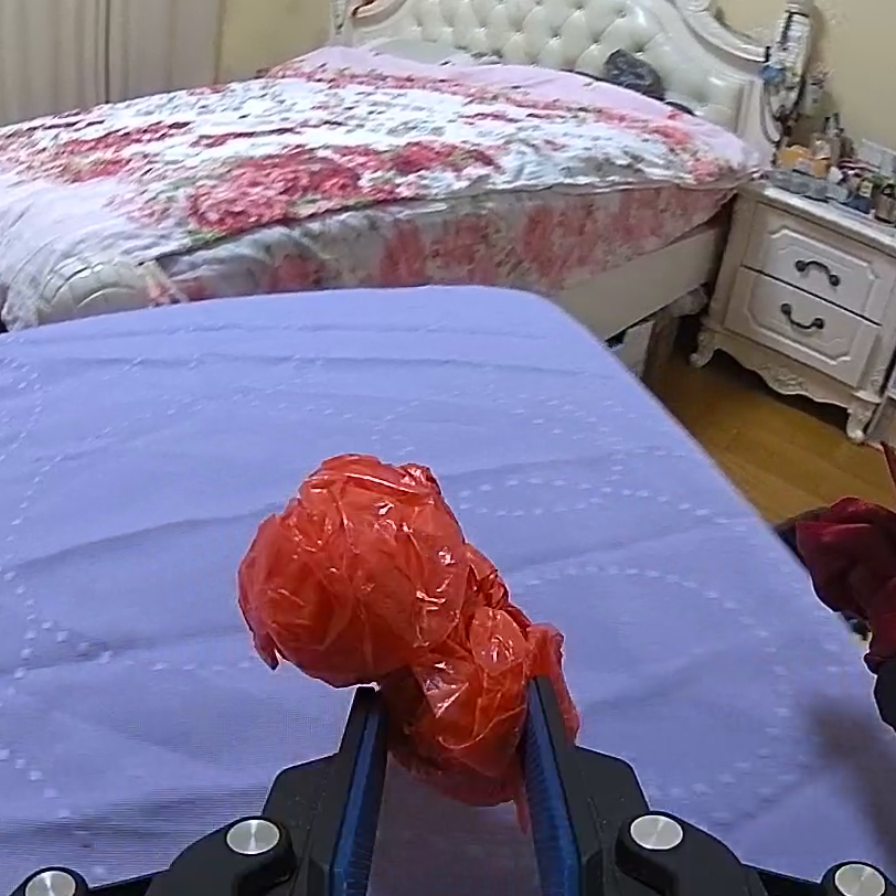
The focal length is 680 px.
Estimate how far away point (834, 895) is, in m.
0.06
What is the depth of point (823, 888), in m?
0.06
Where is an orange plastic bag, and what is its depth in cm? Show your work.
Position in the image: (365, 582)
Endpoints: (283, 511), (523, 718)
Size in pixels = √((523 - 283)² + (718 - 511)²) = 317 px
Physical size ≈ 5.1 cm
Depth = focal length · physical size / size in pixels = 680 · 5.1 / 317 = 10.9 cm
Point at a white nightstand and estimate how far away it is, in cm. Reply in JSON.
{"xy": [813, 298], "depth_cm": 146.1}
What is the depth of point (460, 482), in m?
0.25
